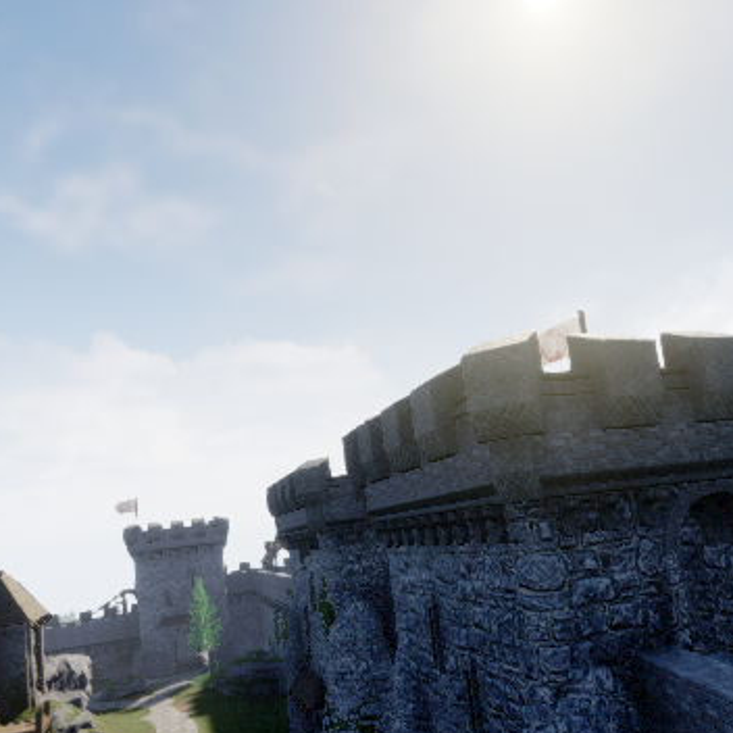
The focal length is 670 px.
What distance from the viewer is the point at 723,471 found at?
574 inches

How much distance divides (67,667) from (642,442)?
51282 millimetres

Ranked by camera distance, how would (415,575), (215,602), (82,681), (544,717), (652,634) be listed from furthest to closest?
(215,602)
(82,681)
(415,575)
(652,634)
(544,717)

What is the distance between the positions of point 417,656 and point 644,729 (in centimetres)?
818

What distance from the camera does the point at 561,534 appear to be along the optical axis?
13500mm

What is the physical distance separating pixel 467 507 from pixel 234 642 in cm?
6986

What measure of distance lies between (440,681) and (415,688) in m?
1.99

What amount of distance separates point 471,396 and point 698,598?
11.6 meters

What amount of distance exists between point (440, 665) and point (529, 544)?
21.2ft

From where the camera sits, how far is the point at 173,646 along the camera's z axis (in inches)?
2908

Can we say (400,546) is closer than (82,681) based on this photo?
Yes

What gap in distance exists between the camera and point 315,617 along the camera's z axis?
111ft

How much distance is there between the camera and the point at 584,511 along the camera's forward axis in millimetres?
13797

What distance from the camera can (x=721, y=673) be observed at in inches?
427

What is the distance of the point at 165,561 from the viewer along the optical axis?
76.4m

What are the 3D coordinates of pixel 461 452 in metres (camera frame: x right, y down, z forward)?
(2.22, 2.11, 15.20)

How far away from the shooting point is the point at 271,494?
3938cm

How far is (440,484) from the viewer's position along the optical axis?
16385 mm

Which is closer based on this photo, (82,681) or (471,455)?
(471,455)

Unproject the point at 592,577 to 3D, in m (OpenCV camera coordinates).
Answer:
(4.81, 4.55, 13.43)

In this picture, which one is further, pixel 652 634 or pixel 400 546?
pixel 400 546

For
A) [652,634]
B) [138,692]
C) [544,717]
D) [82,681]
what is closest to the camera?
[544,717]

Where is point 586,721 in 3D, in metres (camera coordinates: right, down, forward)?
(4.35, 7.04, 12.09)
